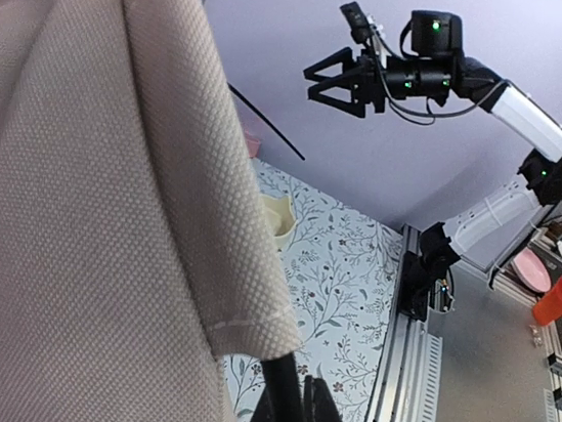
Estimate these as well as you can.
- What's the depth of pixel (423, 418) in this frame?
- 47.8 centimeters from the camera.
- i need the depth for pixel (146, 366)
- The camera is 6.1 centimeters from pixel (146, 366).
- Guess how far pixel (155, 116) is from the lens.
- 6.3 centimeters or so.
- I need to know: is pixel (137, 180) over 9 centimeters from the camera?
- Nope.
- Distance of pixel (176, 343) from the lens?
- The depth is 6.3 centimeters.
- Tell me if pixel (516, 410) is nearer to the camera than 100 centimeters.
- Yep.
